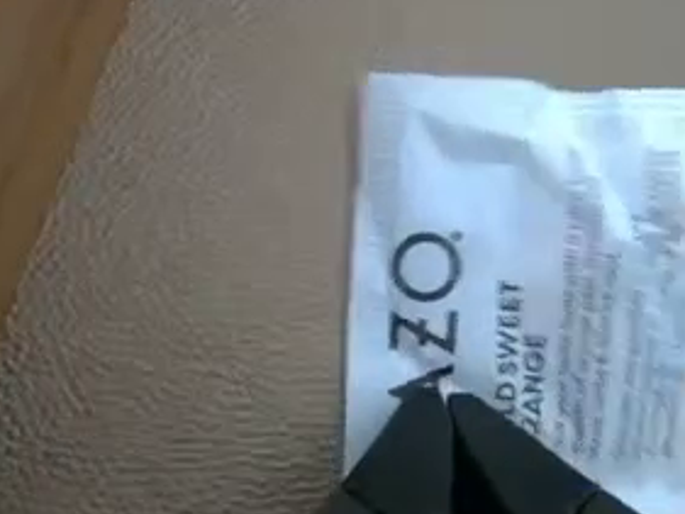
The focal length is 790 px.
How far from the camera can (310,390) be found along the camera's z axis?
112mm

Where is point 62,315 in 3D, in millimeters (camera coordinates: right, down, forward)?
(-38, 8, 108)

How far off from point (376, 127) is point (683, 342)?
5.8cm

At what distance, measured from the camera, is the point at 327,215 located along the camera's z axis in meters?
0.12

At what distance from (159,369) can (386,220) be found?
0.04m

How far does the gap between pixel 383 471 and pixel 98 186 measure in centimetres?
6.1

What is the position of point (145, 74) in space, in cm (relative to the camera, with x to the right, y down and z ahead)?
(-2.9, -2.7, 11.9)

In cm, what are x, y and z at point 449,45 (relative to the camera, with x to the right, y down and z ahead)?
(1.8, -3.5, 13.0)

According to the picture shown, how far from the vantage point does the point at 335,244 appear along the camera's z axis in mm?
118

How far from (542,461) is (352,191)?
5.4 cm

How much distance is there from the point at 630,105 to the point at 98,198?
8.4 cm

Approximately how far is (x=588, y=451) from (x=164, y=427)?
0.200 ft

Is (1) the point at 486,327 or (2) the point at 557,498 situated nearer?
(2) the point at 557,498

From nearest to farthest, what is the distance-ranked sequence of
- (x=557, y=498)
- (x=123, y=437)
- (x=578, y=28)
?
(x=557, y=498) → (x=123, y=437) → (x=578, y=28)

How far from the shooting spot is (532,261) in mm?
118

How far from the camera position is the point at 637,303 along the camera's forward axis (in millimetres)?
119

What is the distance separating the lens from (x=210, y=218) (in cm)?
11.6

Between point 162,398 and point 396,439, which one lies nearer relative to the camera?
point 396,439

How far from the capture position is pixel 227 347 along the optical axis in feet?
0.37

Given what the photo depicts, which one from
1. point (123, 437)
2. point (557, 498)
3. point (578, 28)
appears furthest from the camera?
point (578, 28)

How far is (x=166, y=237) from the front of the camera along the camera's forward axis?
11.4 centimetres

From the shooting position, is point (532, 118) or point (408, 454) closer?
point (408, 454)

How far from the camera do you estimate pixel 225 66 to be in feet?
0.40
